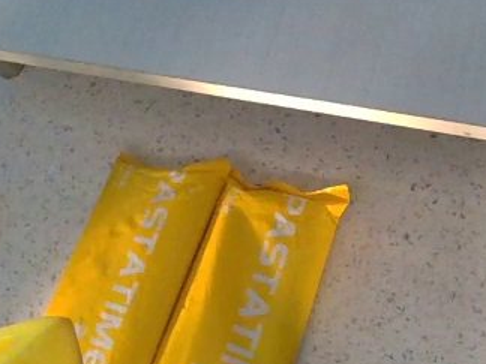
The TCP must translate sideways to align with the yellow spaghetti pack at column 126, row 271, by 0.111 m left.
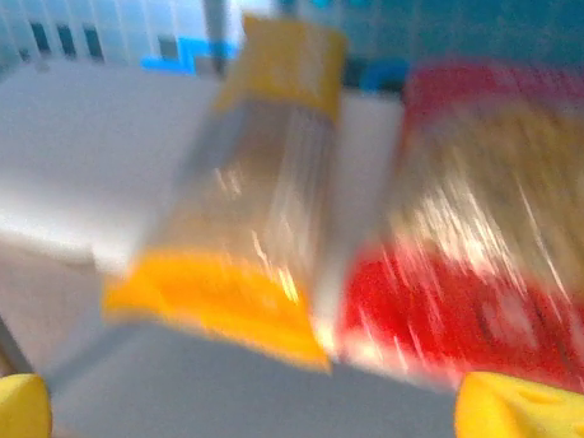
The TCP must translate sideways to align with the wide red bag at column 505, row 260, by 0.092 m right.
